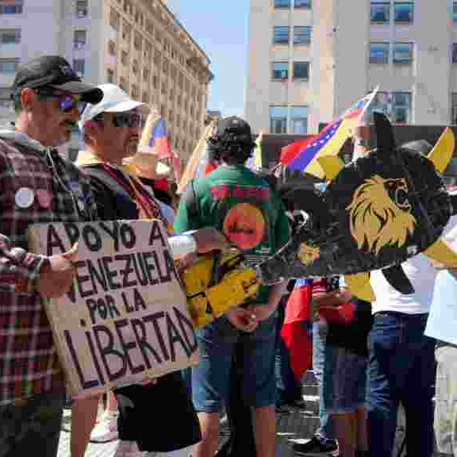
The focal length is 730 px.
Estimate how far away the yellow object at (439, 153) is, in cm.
337.9
